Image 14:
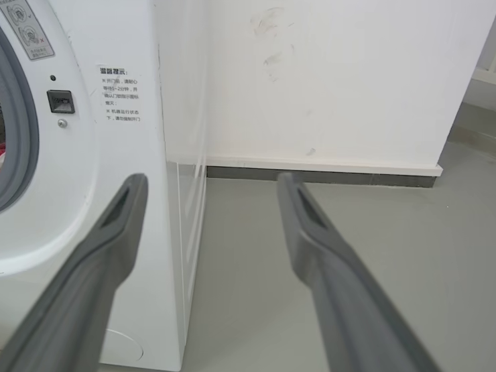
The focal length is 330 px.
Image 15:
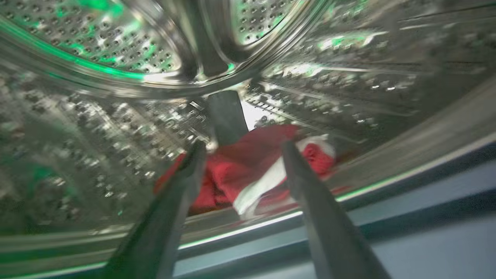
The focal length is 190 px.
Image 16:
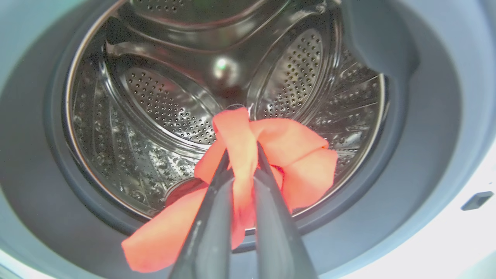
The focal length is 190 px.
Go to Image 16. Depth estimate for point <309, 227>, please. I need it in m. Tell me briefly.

Close to 0.280m.

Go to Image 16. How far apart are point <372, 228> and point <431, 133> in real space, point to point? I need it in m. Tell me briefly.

Close to 0.126m.

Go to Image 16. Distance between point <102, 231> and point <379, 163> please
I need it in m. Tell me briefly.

My estimate is 0.300m.

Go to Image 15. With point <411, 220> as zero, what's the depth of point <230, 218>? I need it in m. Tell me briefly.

Point <230, 218> is 0.058m farther back.

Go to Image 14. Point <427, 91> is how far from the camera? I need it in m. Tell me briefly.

0.889m.

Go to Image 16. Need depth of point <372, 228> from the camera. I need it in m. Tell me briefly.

Approximately 0.209m.

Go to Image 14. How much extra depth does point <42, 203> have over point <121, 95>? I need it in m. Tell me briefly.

Roughly 0.095m.

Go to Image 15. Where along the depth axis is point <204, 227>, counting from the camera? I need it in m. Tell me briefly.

0.175m.

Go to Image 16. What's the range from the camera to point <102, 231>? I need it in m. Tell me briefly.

Depth: 0.180m.

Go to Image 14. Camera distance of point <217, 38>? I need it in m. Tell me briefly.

0.814m, roughly.

